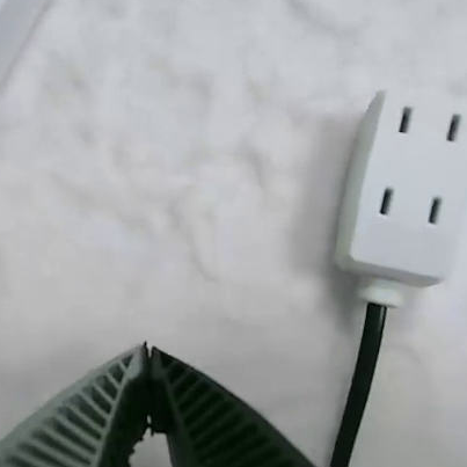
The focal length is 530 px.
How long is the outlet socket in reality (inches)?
1.6 in

